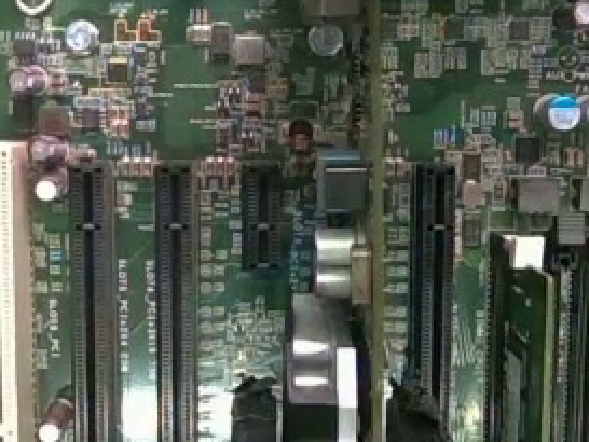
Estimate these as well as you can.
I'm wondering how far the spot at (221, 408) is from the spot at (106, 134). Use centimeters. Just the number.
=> 7.3
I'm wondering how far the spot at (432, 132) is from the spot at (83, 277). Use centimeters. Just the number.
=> 9.2
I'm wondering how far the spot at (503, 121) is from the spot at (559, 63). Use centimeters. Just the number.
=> 1.9
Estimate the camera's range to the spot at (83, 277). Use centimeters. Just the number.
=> 20.8
